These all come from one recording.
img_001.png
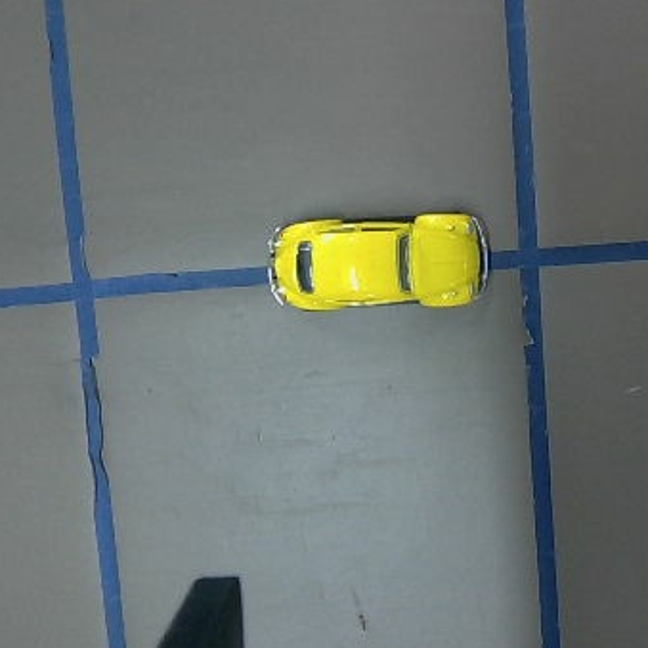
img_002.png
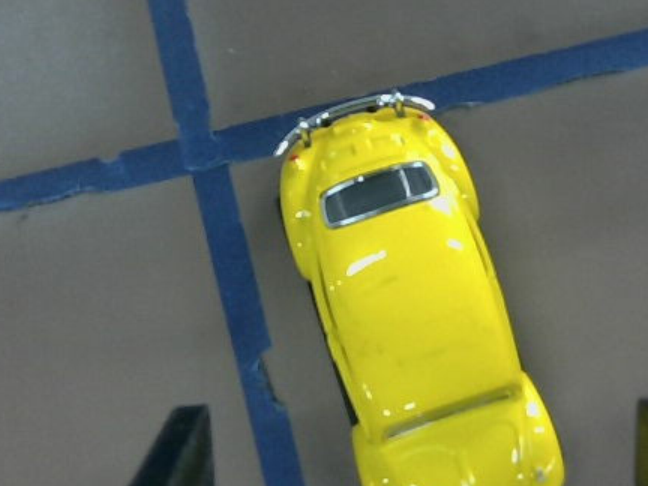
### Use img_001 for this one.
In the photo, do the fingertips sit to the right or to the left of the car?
right

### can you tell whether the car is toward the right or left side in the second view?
right

